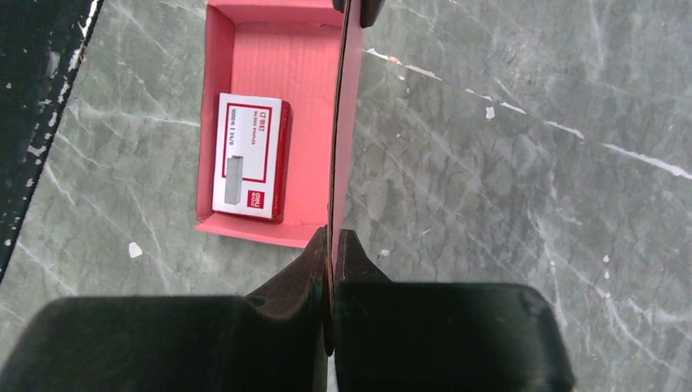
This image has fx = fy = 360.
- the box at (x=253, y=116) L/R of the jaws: left
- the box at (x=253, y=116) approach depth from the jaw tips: 8.0 cm
